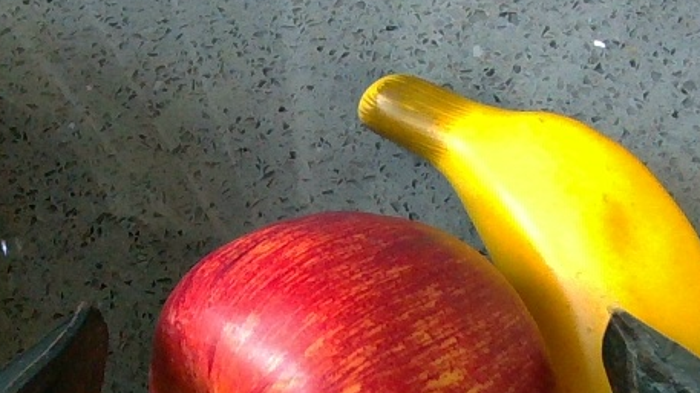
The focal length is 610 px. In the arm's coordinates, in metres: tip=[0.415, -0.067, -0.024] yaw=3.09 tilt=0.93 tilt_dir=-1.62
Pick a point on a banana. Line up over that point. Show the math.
Banana: at (570, 239)
Going straight down, the gripper lands at: (347, 328)
Offset right in the picture ≈ 0.050 m
Offset up in the picture ≈ 0.023 m
Picture right, in the arm's axes = (cos(yaw), sin(yaw)) = (cos(3.09), sin(3.09)) = (-0.999, 0.052)
Picture up, in the arm's axes = (-sin(yaw), cos(yaw)) = (-0.052, -0.999)
Move = offset right × picture right + offset up × picture up = 0.050 × (-0.999, 0.052) + 0.023 × (-0.052, -0.999) = (-0.051, -0.020) m
New position = tip + move = (0.415, -0.067) + (-0.051, -0.020) = (0.364, -0.087) m
Distance to move = √((-0.051)² + (-0.020)²) = 0.055 m
Lined up before the move (within 0.02 m)? 0.055 ≥ 0.02, so no
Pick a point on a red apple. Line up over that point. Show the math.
Red apple: at (371, 392)
Going straight down, the gripper lands at: (347, 328)
Offset right in the picture ≈ 0.002 m
Offset up in the picture ≈ -0.012 m
Picture right, in the arm's axes = (cos(yaw), sin(yaw)) = (cos(3.09), sin(3.09)) = (-0.999, 0.052)
Picture up, in the arm's axes = (-sin(yaw), cos(yaw)) = (-0.052, -0.999)
Move = offset right × picture right + offset up × picture up = 0.002 × (-0.999, 0.052) + (-0.012) × (-0.052, -0.999) = (-0.001, 0.012) m
New position = tip + move = (0.415, -0.067) + (-0.001, 0.012) = (0.414, -0.055) m
Distance to move = √((-0.001)² + 0.012²) = 0.012 m
Lined up before the move (within 0.02 m)? 0.012 < 0.02, so yes
